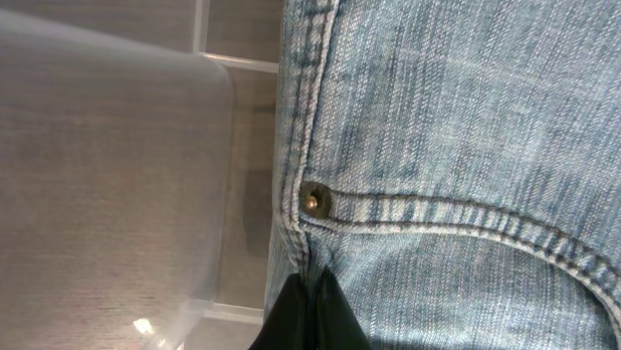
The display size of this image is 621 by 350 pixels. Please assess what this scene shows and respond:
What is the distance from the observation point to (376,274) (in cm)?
9.5

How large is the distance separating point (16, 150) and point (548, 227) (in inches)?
7.93

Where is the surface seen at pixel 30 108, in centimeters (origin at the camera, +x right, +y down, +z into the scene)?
(-11.7, -2.8, 13.7)

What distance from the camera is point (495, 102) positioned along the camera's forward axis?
0.085m

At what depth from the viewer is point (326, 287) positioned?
0.082 meters

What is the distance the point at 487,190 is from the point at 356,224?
39 millimetres

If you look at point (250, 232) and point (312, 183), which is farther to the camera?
point (250, 232)

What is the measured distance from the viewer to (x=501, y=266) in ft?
0.308

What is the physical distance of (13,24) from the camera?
0.430 feet

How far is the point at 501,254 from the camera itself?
9.3 cm

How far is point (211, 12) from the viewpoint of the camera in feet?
0.420

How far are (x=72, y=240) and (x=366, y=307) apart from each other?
0.133m

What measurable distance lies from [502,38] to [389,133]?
0.119ft

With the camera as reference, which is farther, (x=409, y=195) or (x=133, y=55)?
(x=133, y=55)

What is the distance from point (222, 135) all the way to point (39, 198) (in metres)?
0.087

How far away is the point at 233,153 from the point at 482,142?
0.306 ft

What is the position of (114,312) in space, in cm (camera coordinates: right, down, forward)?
(-9.2, 6.4, 15.2)

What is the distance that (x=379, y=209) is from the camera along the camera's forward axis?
3.37 inches

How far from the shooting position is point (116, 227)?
14.5cm

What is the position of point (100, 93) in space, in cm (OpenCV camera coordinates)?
(-8.7, -3.4, 13.5)

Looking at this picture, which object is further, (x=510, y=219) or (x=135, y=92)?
(x=135, y=92)
